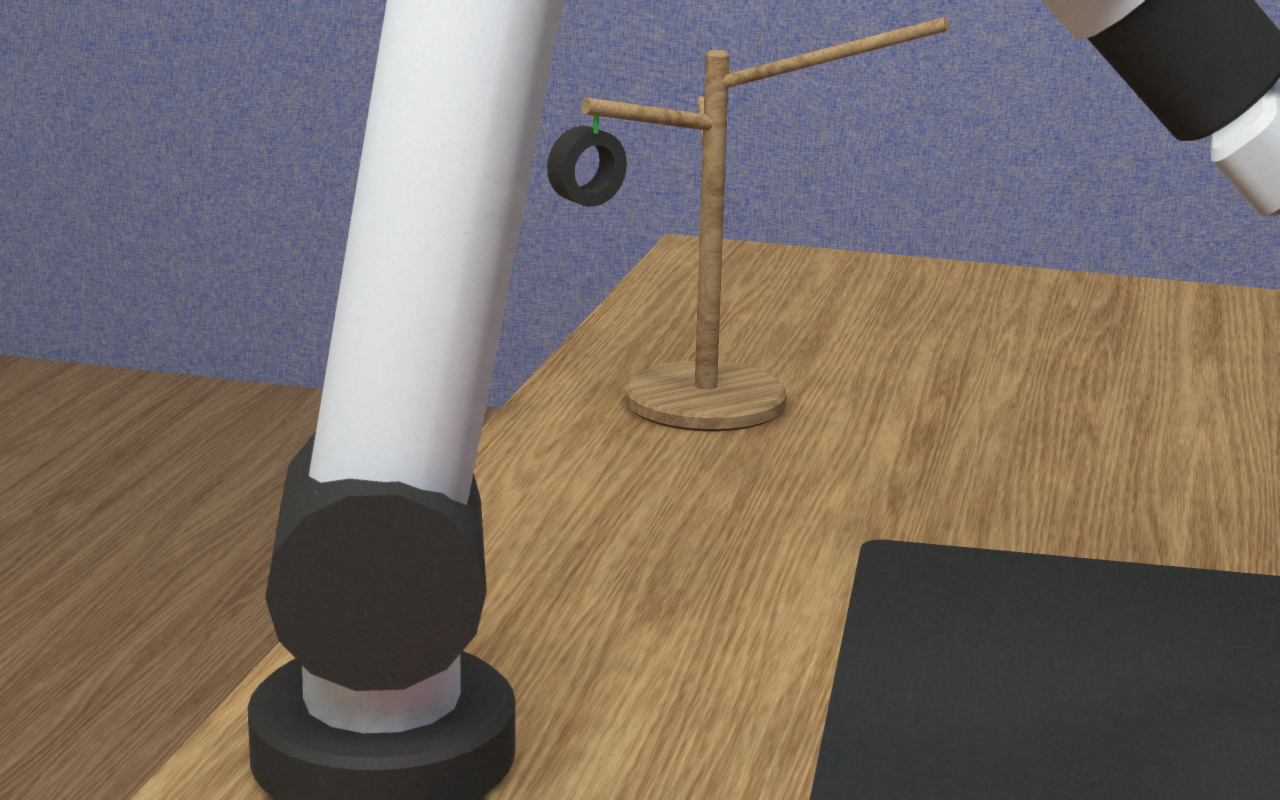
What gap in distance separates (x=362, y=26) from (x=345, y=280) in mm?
3137

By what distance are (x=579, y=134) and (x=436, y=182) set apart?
50.0cm

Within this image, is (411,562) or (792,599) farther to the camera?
(792,599)

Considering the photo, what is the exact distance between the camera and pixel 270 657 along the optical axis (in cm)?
111.9

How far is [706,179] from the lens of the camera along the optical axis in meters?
1.439

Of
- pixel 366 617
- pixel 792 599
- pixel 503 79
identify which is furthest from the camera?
pixel 792 599

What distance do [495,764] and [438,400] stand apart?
7.23 inches

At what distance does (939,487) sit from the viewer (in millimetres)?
1364

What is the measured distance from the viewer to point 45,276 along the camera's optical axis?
4.308 meters

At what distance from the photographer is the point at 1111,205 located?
12.313 feet

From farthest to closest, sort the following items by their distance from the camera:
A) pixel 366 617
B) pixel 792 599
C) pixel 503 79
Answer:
1. pixel 792 599
2. pixel 366 617
3. pixel 503 79

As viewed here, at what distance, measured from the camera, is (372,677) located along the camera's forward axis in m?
0.947

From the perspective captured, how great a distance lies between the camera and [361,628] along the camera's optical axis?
938 mm

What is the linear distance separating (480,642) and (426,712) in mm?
162

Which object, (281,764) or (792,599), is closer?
(281,764)

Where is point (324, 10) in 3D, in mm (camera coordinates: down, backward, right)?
(-735, -3977, -595)

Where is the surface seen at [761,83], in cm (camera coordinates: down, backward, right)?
(-57.5, -382.8, 22.1)

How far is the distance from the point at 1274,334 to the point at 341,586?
99.6 cm

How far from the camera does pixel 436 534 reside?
3.039ft

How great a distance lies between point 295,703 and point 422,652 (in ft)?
0.297

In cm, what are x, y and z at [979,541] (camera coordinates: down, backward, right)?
(8.6, -128.4, 20.7)

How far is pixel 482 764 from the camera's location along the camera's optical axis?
978 millimetres

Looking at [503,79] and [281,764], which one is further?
[281,764]
